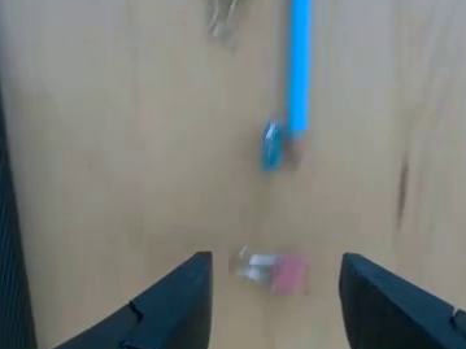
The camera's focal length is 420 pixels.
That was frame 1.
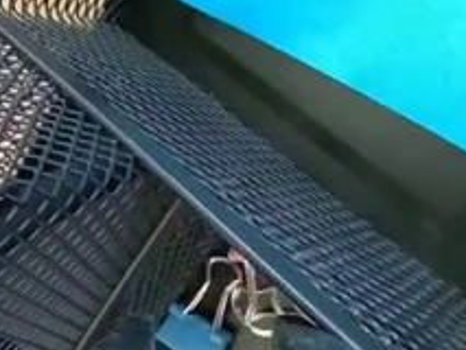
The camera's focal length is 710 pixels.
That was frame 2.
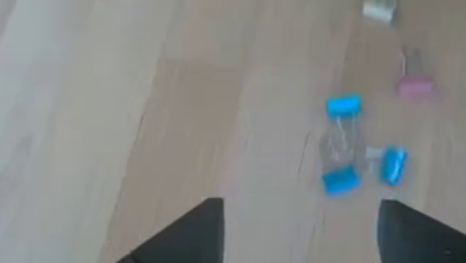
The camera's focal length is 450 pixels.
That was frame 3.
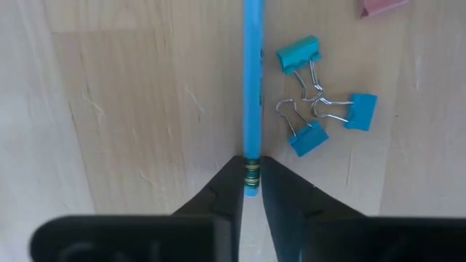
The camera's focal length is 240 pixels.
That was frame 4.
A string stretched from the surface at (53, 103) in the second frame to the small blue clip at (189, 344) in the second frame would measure 6.8cm.
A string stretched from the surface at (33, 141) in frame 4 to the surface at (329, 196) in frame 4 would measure 11.6cm.
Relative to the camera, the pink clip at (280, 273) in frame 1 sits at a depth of 15.8cm.
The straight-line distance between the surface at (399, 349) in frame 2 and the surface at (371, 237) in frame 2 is 3.6cm.
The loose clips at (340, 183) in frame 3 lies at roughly 20.1cm from the camera.
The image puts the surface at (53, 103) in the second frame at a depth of 11.4cm.
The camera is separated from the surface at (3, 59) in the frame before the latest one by 25.8cm.
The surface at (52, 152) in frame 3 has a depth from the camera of 23.3cm.
